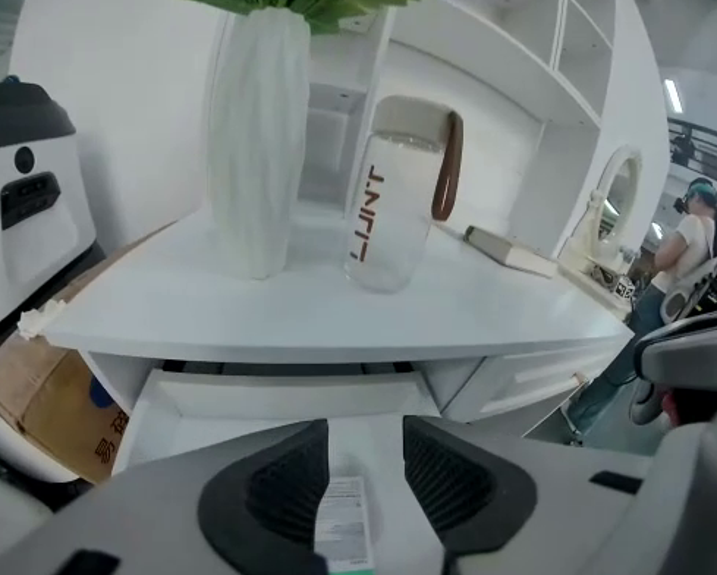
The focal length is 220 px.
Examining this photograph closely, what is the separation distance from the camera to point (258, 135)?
125 millimetres

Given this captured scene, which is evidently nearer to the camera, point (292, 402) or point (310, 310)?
point (310, 310)

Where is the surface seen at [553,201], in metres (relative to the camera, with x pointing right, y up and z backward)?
(0.657, 0.311, -0.596)

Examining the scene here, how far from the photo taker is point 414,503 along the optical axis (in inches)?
7.44

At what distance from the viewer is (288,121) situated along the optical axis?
0.132 metres

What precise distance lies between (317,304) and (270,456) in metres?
0.117

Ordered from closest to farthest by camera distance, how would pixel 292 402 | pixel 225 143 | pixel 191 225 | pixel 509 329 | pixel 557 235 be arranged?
1. pixel 225 143
2. pixel 509 329
3. pixel 292 402
4. pixel 191 225
5. pixel 557 235

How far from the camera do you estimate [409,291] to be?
0.723 ft

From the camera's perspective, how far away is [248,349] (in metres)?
0.122

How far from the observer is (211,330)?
4.85 inches

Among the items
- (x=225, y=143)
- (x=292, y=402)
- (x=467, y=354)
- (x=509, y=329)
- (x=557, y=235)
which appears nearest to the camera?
(x=225, y=143)

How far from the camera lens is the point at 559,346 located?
0.701 ft

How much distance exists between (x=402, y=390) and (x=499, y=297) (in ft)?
0.588

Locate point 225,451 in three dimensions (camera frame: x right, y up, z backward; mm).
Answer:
(-52, -61, -63)

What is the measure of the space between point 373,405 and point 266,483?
9.68 inches

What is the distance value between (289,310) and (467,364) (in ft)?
0.628

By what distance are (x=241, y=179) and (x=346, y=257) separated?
10.6cm

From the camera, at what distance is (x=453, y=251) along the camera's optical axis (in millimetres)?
407

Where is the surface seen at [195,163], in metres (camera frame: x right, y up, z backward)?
(-0.428, 0.342, -0.482)

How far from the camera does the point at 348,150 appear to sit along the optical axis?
549 millimetres

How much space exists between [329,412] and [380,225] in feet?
0.804

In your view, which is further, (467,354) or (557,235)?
(557,235)

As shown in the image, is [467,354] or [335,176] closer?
[467,354]
